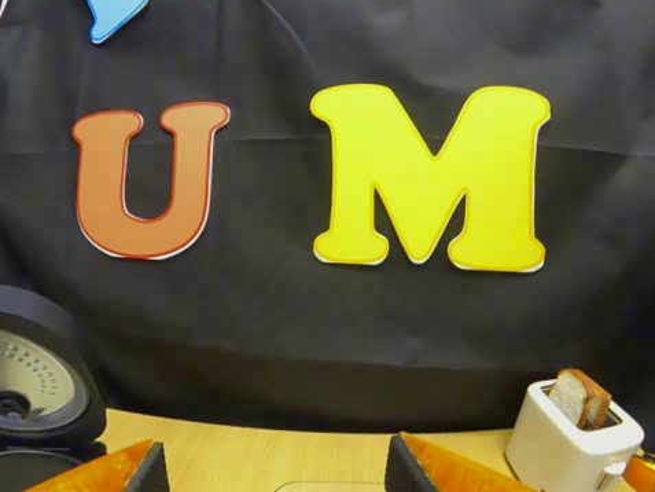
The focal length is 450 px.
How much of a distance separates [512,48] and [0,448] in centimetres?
84.6

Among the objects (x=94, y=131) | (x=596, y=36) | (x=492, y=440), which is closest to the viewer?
(x=596, y=36)

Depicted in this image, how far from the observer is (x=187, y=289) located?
2.151ft

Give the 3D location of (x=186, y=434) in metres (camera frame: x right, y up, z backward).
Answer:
(-0.230, -0.358, -0.636)

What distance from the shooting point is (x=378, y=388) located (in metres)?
0.640

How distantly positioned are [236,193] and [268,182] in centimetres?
5.3

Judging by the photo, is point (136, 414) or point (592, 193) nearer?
point (592, 193)

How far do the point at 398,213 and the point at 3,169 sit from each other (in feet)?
2.522

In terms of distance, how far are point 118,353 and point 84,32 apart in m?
0.727

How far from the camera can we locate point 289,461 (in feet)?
1.927

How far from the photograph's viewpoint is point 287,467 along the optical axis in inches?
22.39

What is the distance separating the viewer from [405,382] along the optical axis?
2.076 ft

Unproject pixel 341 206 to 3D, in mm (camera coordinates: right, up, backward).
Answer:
(20, 61, -597)

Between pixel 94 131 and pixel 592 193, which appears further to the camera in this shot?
pixel 94 131

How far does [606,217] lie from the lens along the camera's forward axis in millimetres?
554

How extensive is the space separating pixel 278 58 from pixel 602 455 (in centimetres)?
73.2

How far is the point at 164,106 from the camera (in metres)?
0.664

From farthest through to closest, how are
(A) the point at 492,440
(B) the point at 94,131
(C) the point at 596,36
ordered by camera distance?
1. (B) the point at 94,131
2. (A) the point at 492,440
3. (C) the point at 596,36

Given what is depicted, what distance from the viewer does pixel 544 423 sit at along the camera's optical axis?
475 millimetres

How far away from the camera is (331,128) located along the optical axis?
58.1 cm

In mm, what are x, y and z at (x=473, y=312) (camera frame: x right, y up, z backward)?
(208, -105, -588)

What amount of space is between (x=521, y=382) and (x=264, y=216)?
49.9 cm
